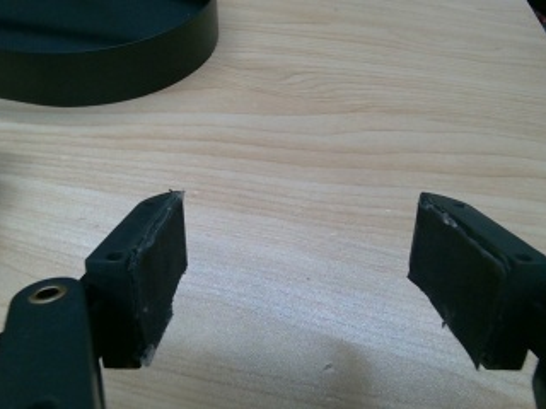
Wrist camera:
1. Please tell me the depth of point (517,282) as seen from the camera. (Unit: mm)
66 millimeters
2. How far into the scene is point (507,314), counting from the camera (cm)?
6.8 centimeters
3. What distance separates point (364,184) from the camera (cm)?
16.8 centimeters
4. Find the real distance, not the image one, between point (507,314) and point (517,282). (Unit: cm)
0.7 centimeters
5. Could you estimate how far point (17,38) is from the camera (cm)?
22.2 centimeters
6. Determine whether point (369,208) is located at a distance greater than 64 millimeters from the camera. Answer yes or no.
yes
